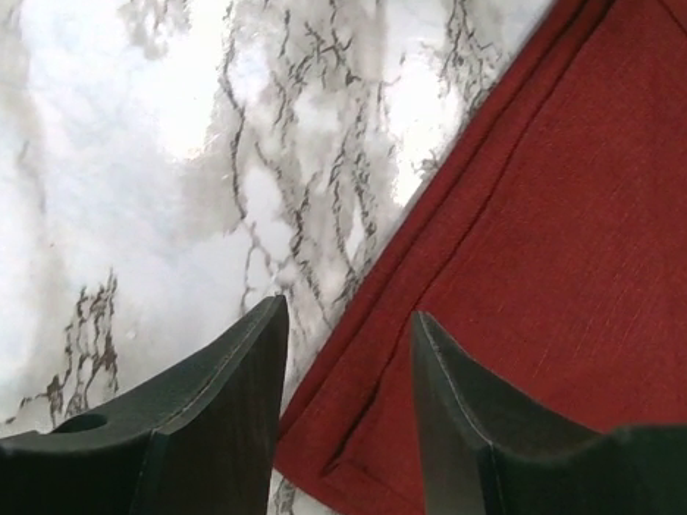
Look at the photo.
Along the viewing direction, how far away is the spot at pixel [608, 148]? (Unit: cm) 22.6
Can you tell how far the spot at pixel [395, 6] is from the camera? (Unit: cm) 20.9
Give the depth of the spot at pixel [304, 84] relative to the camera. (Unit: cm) 20.2
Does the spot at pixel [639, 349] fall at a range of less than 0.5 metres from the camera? yes
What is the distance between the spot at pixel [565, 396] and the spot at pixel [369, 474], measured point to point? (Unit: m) 0.086
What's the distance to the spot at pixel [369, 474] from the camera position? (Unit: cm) 21.1
